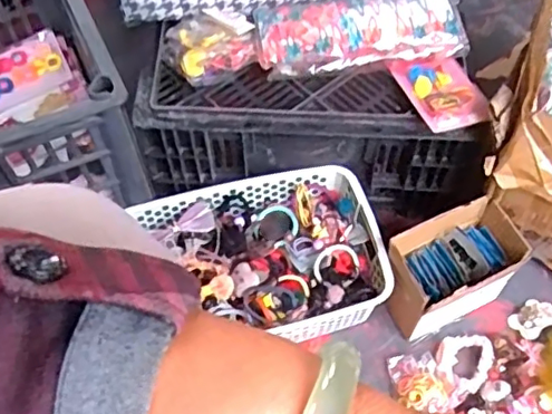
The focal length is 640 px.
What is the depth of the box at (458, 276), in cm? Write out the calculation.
Endpoints: (387, 307), (520, 234)
True size ≈ 18.0 cm
Apparent size = √((520 − 387)² + (307 − 234)²) = 152 px
Depth = focal length × true size / apparent size = 640 × 18.0 / 152 = 75.8 cm
